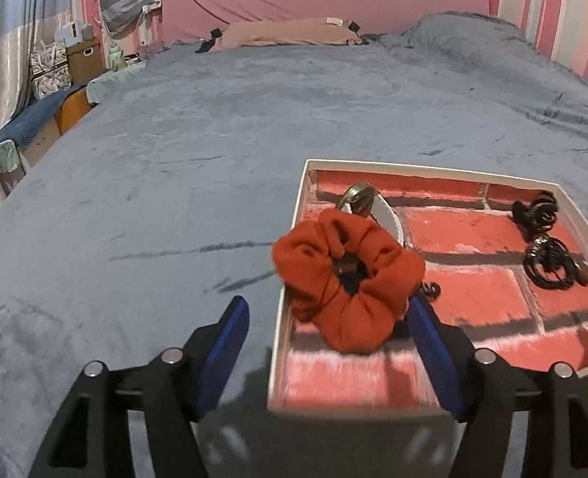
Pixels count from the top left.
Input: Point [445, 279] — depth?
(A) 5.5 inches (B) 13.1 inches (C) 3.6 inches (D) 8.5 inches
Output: D
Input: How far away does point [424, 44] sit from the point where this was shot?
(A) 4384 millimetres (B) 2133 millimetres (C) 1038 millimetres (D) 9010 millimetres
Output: C
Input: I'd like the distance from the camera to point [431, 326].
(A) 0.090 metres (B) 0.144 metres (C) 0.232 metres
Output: A
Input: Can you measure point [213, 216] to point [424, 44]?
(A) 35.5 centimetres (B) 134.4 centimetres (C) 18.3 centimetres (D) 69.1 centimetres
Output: B
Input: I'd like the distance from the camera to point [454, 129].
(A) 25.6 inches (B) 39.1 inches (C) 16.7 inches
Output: C
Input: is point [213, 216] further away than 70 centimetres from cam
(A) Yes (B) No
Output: B
